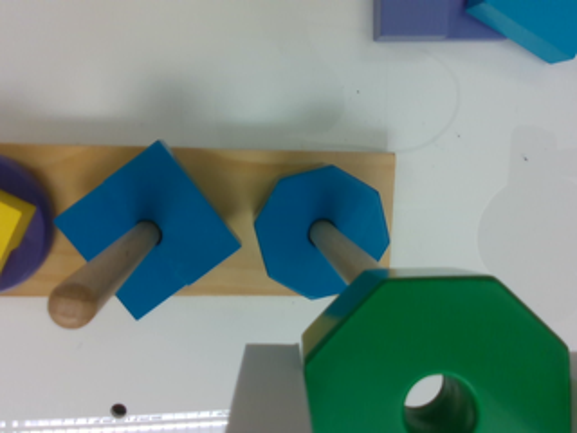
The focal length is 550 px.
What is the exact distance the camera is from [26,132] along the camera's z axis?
0.33 m

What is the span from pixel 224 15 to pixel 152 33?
1.70 inches

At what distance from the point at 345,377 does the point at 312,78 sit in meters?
0.25

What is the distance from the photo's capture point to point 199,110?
0.33 metres

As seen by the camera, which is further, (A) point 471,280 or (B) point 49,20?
(B) point 49,20

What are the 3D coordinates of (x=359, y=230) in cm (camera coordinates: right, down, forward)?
(3.8, 0.8, 29.9)

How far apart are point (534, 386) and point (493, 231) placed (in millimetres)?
253

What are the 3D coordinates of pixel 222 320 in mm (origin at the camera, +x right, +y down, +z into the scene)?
(-42, 66, 348)

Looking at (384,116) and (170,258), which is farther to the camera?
(384,116)

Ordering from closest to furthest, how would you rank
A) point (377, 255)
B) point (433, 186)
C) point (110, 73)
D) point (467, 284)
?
1. point (467, 284)
2. point (377, 255)
3. point (110, 73)
4. point (433, 186)

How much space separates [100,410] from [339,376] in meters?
0.28

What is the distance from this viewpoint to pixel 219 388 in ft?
1.16

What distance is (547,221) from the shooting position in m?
0.35

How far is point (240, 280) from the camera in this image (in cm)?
32.8

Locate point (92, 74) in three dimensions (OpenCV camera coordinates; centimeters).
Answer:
(-11.4, -8.2, 32.4)

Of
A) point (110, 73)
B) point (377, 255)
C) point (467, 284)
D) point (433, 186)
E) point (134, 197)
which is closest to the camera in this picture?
point (467, 284)

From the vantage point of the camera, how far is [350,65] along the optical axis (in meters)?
0.33

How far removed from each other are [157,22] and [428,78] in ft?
0.54

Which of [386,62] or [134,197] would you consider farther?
[386,62]

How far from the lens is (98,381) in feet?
1.14

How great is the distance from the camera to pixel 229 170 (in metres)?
0.32

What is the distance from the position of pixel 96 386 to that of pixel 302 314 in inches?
5.34

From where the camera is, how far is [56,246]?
0.31 metres
